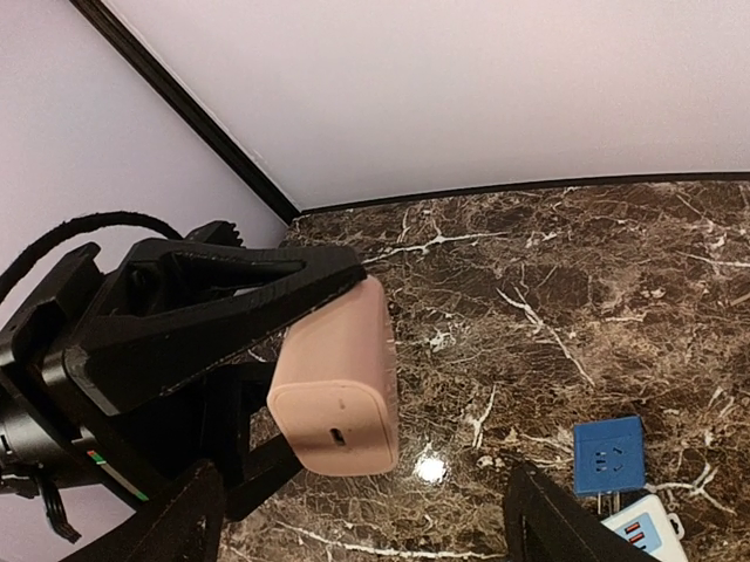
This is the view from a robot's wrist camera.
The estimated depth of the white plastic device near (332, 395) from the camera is 9 cm.
